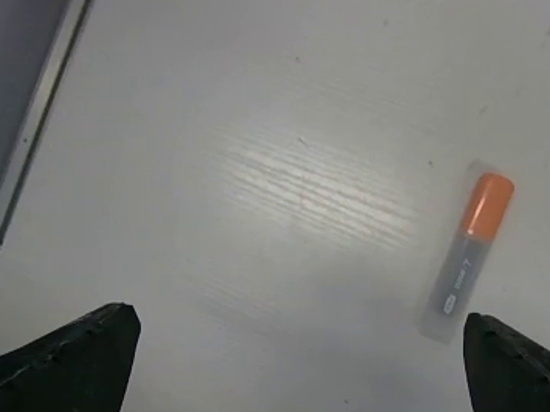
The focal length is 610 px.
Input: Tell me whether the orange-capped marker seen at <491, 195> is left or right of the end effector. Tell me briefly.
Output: Hmm, right.
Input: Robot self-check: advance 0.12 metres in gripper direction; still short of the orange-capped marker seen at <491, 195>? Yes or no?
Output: Yes
